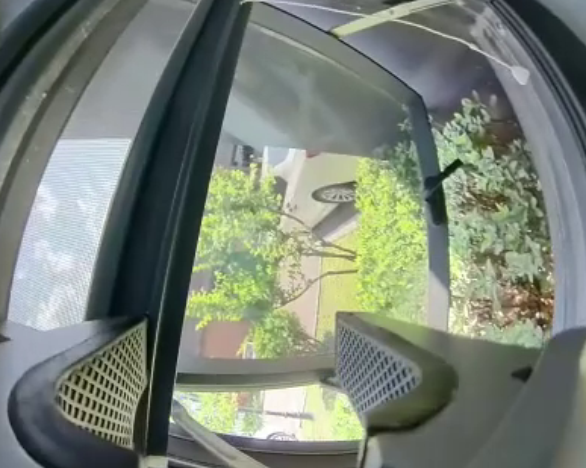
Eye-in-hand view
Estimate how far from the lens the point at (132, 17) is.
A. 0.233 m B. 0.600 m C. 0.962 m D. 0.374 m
A. 0.233 m
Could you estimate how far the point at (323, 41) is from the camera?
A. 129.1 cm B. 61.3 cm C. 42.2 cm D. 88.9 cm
C. 42.2 cm
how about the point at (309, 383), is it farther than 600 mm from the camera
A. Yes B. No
B. No
